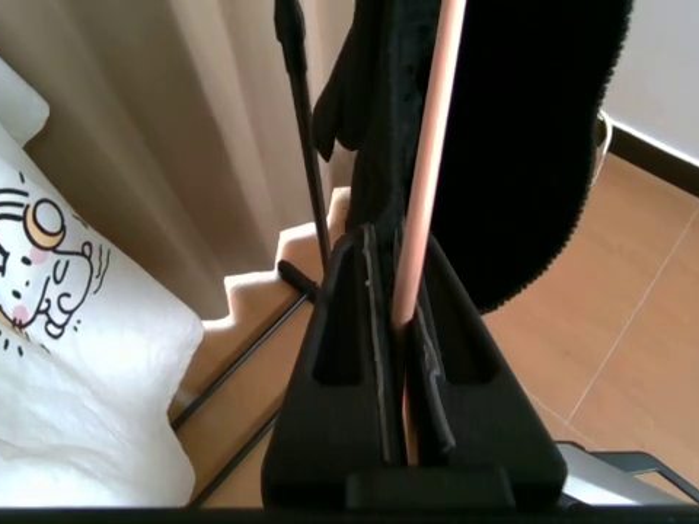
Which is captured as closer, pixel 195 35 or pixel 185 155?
pixel 195 35

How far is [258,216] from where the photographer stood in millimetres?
1081

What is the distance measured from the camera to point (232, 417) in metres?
1.11

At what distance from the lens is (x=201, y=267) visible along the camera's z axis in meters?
1.00

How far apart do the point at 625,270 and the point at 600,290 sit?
100mm

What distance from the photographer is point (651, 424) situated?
3.565 ft

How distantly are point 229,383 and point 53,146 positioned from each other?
28.29 inches

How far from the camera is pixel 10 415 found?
38.1 cm

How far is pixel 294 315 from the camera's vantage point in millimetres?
1228

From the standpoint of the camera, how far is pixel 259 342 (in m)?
1.19

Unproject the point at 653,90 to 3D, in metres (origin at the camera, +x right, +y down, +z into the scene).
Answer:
(0.793, -0.448, 1.227)

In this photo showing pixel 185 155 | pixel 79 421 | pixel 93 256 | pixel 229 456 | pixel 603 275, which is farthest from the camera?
pixel 603 275

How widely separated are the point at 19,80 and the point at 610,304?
1.30 metres

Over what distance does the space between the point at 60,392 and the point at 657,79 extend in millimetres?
1435

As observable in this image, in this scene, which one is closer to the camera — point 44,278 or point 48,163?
point 44,278

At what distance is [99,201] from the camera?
685 mm

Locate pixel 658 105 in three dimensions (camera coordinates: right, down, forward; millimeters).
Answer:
(819, -415, 1244)

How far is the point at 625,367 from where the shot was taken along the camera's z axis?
1.15m

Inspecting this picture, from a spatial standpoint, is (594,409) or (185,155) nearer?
(185,155)

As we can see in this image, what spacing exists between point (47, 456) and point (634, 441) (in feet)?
3.78

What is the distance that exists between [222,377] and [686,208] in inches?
53.48

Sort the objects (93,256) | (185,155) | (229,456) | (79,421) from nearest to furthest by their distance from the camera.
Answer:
(79,421), (93,256), (185,155), (229,456)

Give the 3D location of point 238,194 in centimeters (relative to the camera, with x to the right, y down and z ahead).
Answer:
(-22.5, -13.7, 95.8)
